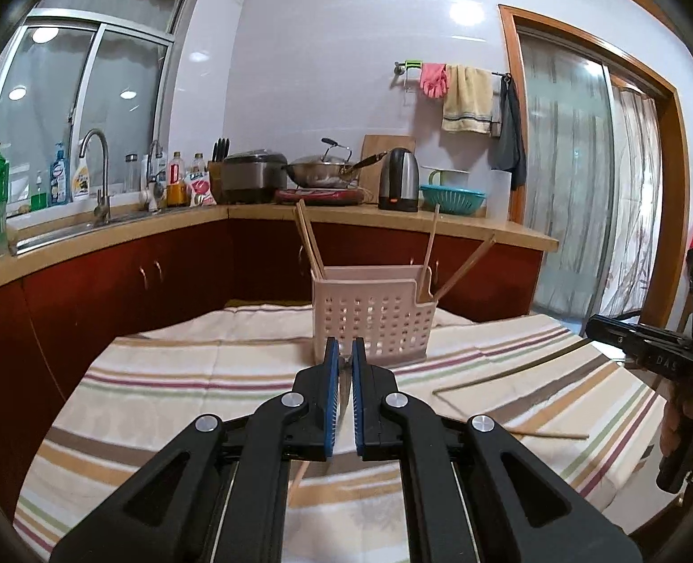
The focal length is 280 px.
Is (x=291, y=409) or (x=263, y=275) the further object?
(x=263, y=275)

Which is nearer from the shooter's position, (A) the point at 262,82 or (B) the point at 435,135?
(B) the point at 435,135

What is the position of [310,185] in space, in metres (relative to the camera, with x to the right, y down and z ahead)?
(-0.139, -0.373, 1.018)

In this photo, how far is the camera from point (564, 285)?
1.289 metres

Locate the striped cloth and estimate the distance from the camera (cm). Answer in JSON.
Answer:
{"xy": [167, 383], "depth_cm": 31.6}

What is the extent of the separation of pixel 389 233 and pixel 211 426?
76.5 cm

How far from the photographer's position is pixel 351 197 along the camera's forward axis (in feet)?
3.385

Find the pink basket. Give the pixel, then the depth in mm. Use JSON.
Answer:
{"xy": [372, 316], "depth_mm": 367}

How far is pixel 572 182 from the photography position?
111.8cm

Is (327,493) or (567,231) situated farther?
(567,231)

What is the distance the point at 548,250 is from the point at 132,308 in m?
1.180

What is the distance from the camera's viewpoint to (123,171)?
947mm

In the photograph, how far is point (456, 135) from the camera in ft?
3.588

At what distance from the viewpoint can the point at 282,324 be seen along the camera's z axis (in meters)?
0.540

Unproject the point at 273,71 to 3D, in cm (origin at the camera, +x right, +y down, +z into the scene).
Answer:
(-43.5, -124.8, 124.1)

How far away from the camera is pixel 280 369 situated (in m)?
0.387

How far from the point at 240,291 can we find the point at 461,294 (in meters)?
0.815

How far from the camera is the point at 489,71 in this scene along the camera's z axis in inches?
34.24

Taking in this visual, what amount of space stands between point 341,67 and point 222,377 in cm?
150.4
